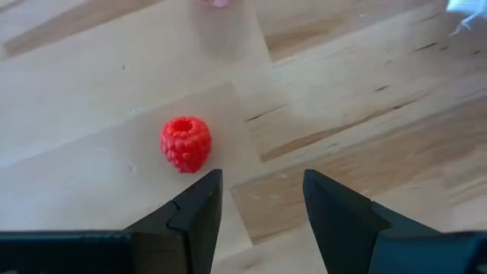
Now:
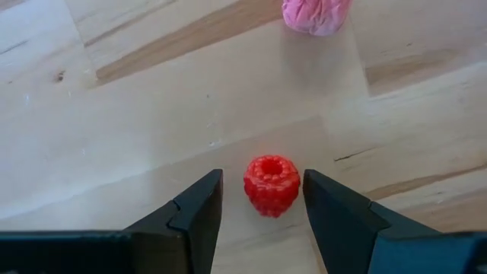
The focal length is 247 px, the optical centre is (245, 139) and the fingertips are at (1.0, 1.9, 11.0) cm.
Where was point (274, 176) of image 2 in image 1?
[183, 132]
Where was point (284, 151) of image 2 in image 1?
[200, 114]
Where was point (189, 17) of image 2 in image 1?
out of view
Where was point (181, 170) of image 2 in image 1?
[106, 137]
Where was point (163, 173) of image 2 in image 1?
[88, 141]
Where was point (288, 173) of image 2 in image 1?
[198, 130]
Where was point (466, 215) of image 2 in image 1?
[356, 162]
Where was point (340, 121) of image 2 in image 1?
[248, 85]
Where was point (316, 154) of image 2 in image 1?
[230, 116]
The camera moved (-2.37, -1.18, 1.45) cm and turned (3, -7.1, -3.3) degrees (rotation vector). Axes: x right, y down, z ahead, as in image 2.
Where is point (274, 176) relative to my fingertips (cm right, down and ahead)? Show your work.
In image 1: (183, 132)
Lens distortion: small
Corrected for the turn = (183, 132) rotated by (-3, 7.1, 3.3) degrees = (215, 142)
Shift in x = 215 - 274 = -59 px
Pixels from centre = 215 - 245 = -30 px
Depth = (focal length * move right - pixels from centre * move ahead) / shift = (247 * (-2.37) - (-30) * 1.45) / (-59) = (-585.39 - (-43.5)) / (-59) = -541.89 / (-59) = 9.2 cm
Right of the camera = (x - centre x) * depth / focal length = (274 - 245) * 9.2 / 247 = 1.1 cm
Down from the camera = (y - centre y) * depth / focal length = (176 - 139) * 9.2 / 247 = 1.4 cm
From the fingertips = (right, down, depth) - fingertips = (1.1, 1.4, 9.2) - (1.0, 1.9, 11.0) = (0.1, -0.5, -1.8) cm
Would closing now pinch that exact spot? maybe
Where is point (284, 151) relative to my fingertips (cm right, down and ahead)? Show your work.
In image 1: (200, 114)
Lens distortion: small
Corrected for the turn = (200, 114) rotated by (-3, 7.1, 3.3) degrees = (232, 126)
Shift in x = 232 - 284 = -52 px
Pixels from centre = 232 - 245 = -13 px
Depth = (focal length * move right - pixels from centre * move ahead) / shift = (247 * (-2.37) - (-13) * 1.45) / (-52) = (-585.39 - (-18.85)) / (-52) = -566.54 / (-52) = 10.9 cm
Right of the camera = (x - centre x) * depth / focal length = (284 - 245) * 10.9 / 247 = 1.7 cm
Down from the camera = (y - centre y) * depth / focal length = (151 - 139) * 10.9 / 247 = 0.5 cm
From the fingertips = (right, down, depth) - fingertips = (1.7, 0.5, 10.9) - (1.0, 1.9, 11.0) = (0.7, -1.4, -0.1) cm
Would closing now pinch that exact spot? maybe
